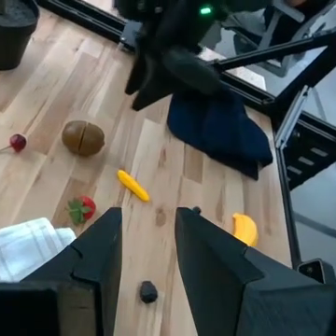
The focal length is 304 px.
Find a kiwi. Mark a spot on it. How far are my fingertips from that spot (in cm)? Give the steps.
Where the fingertips would meet: at (154, 223), depth ≈ 11.0 cm
Kiwi: at (83, 137), depth ≈ 45.6 cm
Forward = object depth − fingertip depth = 45.6 − 11.0 = 34.6 cm
Right of the fingertips ≈ -7.4 cm
Down from the fingertips ≈ -6.9 cm
Distance = √(forward² + right² + down²) = √(34.6² + (-7.4)² + (-6.9)²) = 36.0 cm
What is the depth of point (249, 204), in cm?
56.4
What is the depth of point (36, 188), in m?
0.42
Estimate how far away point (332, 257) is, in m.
1.91
